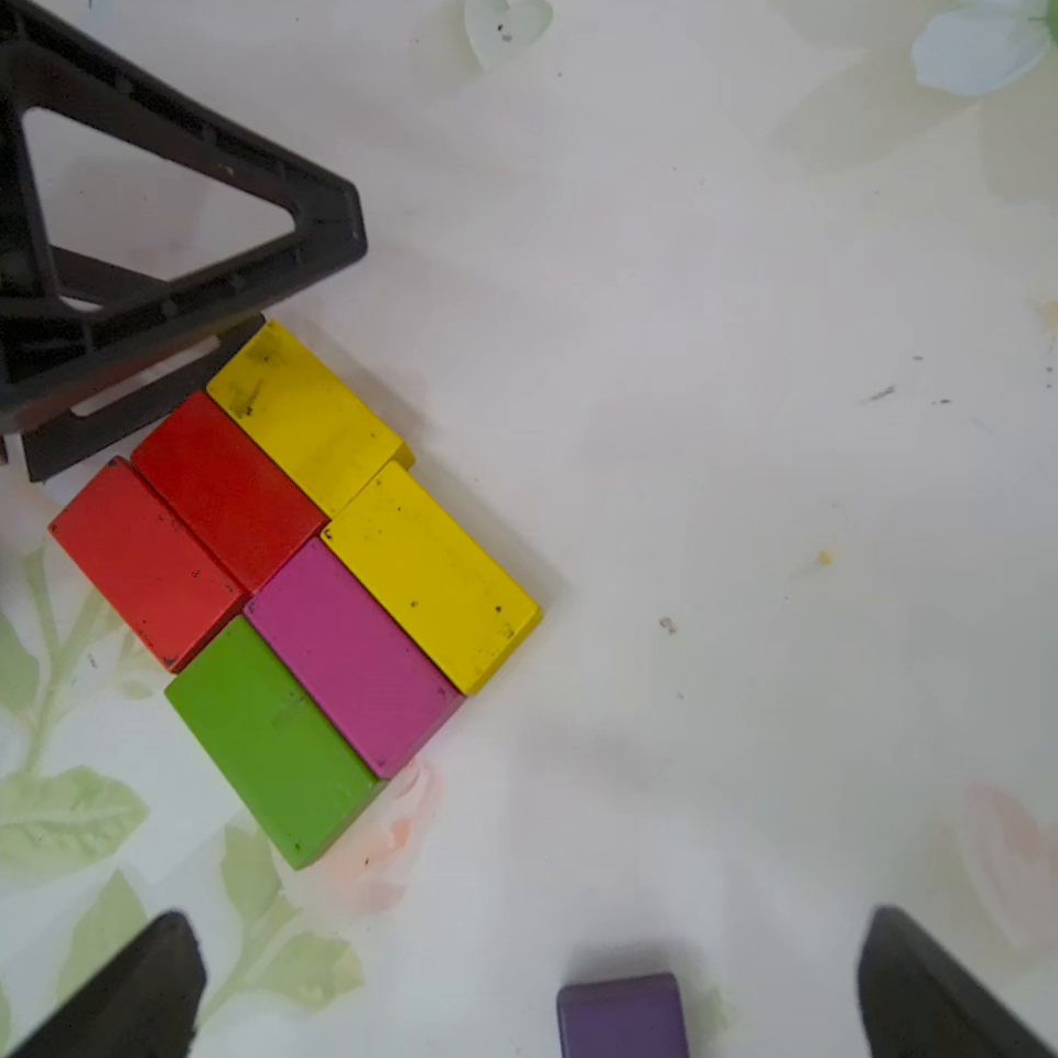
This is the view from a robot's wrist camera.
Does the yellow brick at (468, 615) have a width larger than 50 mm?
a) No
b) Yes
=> a) No
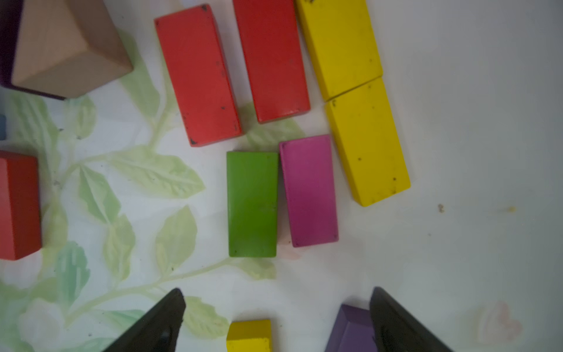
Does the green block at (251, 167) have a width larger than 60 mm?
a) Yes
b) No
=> b) No
